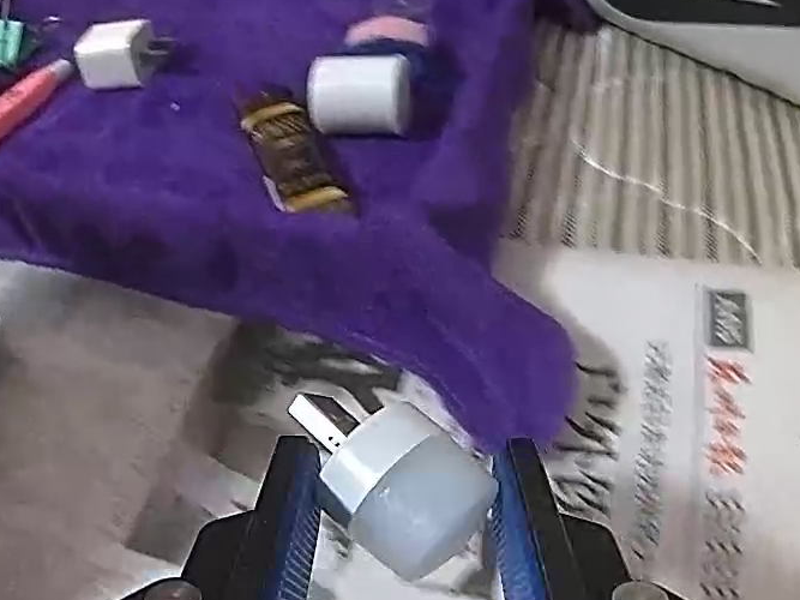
Depth reading at the pink pen @ [20, 102]? Roughly is fine. Spell it out. three hundred five millimetres
I'm curious how wide the white roll @ [361, 96] is. Roughly is fine. Spell it out. thirty-seven millimetres
